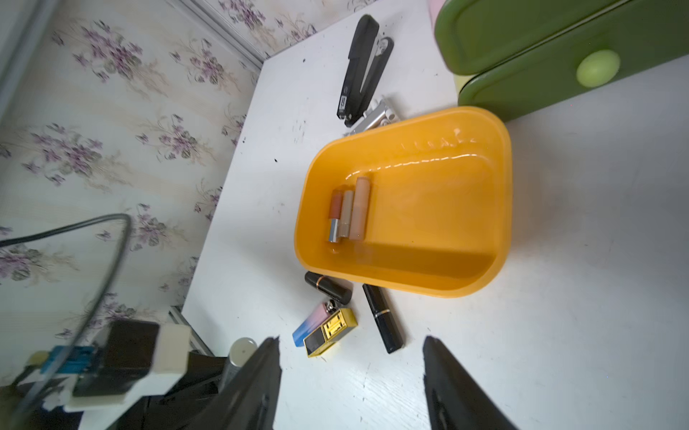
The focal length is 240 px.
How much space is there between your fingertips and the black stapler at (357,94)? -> about 36.8cm
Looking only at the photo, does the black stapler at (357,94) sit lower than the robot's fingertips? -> no
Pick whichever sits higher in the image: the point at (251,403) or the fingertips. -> the fingertips
